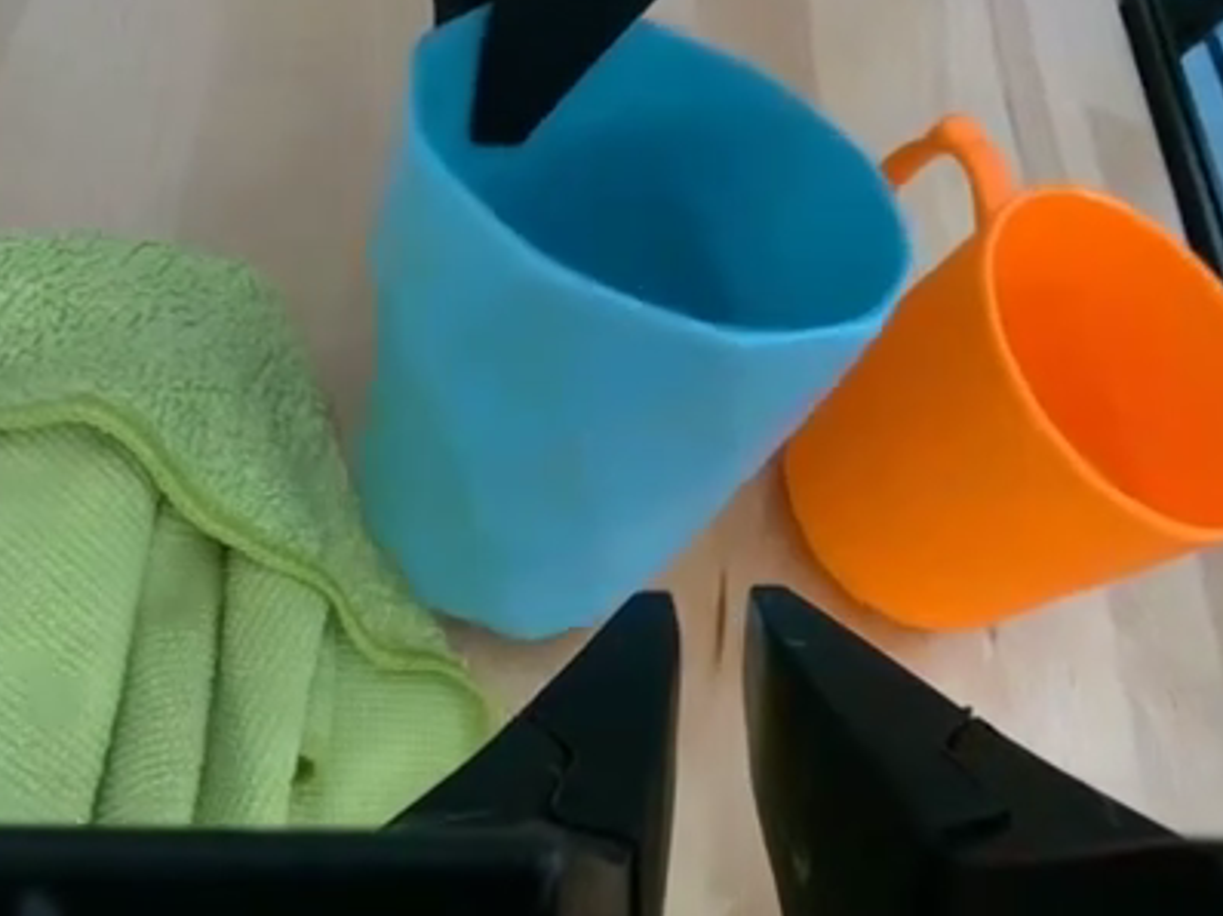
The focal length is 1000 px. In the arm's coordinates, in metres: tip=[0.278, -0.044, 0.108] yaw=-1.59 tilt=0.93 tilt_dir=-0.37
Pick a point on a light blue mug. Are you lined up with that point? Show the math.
Light blue mug: at (643, 268)
Where the gripper would land if it went straight down: (423, 795)
Offset right in the picture ≈ 0.023 m
Offset up in the picture ≈ 0.098 m
Picture right, in the arm's axes = (cos(yaw), sin(yaw)) = (cos(-1.59), sin(-1.59)) = (-0.019, -1.000)
Picture up, in the arm's axes = (-sin(yaw), cos(yaw)) = (1.000, -0.019)
Move = offset right * picture right + offset up * picture up = 0.023 * (-0.019, -1.000) + 0.098 * (1.000, -0.019) = (0.098, -0.025) m
New position = tip + move = (0.278, -0.044) + (0.098, -0.025) = (0.376, -0.069) m
Length of the move = sqrt(0.098^2 + (-0.025)^2) = 0.101 m
Lined up (within 0.02 m)? 0.101 >= 0.02, so no
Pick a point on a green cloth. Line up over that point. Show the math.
Green cloth: at (10, 597)
Where the gripper would land if it went straight down: (423, 795)
Offset right in the picture ≈ -0.078 m
Offset up in the picture ≈ 0.021 m
Picture right, in the arm's axes = (cos(yaw), sin(yaw)) = (cos(-1.59), sin(-1.59)) = (-0.019, -1.000)
Picture up, in the arm's axes = (-sin(yaw), cos(yaw)) = (1.000, -0.019)
Move = offset right * picture right + offset up * picture up = -0.078 * (-0.019, -1.000) + 0.021 * (1.000, -0.019) = (0.022, 0.078) m
New position = tip + move = (0.278, -0.044) + (0.022, 0.078) = (0.300, 0.034) m
Length of the move = sqrt(0.022^2 + 0.078^2) = 0.081 m
Lined up before the move (within 0.02 m)? 0.081 >= 0.02, so no
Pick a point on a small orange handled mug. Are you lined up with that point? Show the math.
Small orange handled mug: at (1040, 447)
Where the gripper would land if it went straight down: (423, 795)
Offset right in the picture ≈ 0.095 m
Offset up in the picture ≈ 0.058 m
Picture right, in the arm's axes = (cos(yaw), sin(yaw)) = (cos(-1.59), sin(-1.59)) = (-0.019, -1.000)
Picture up, in the arm's axes = (-sin(yaw), cos(yaw)) = (1.000, -0.019)
Move = offset right * picture right + offset up * picture up = 0.095 * (-0.019, -1.000) + 0.058 * (1.000, -0.019) = (0.056, -0.096) m
New position = tip + move = (0.278, -0.044) + (0.056, -0.096) = (0.334, -0.140) m
Length of the move = sqrt(0.056^2 + (-0.096)^2) = 0.111 m
Lined up (within 0.02 m)? 0.111 >= 0.02, so no
